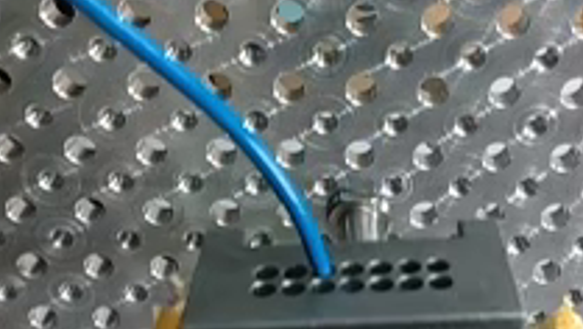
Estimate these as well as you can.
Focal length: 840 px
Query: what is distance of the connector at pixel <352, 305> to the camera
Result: 11.8 cm.
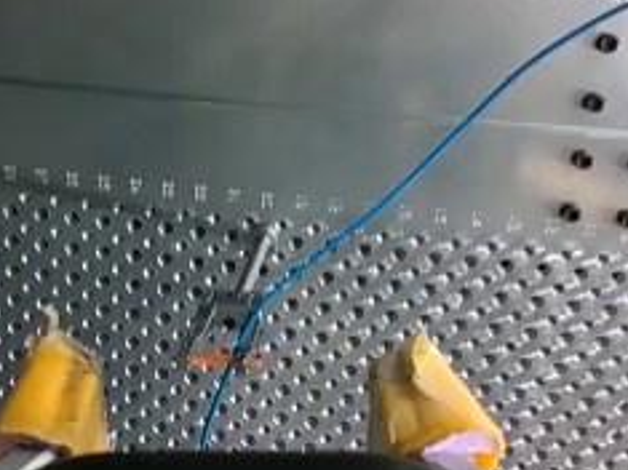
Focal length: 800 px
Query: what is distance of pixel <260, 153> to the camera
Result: 46.5 cm.
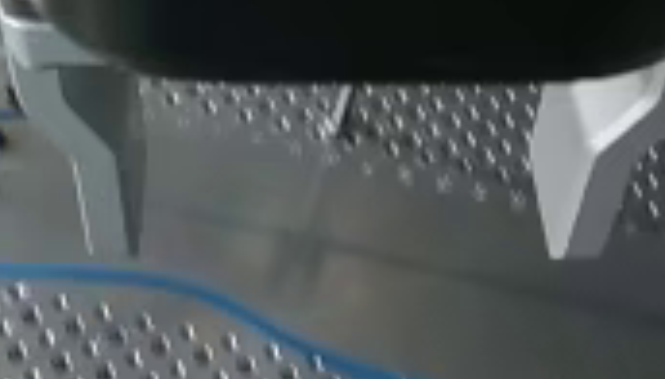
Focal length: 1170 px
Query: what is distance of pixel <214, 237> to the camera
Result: 56.8 cm.
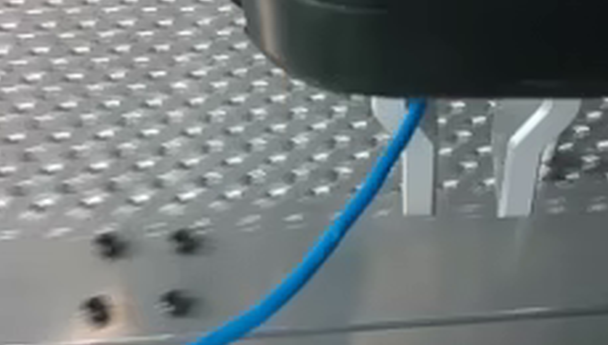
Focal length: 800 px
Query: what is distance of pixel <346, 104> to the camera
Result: 40.6 cm.
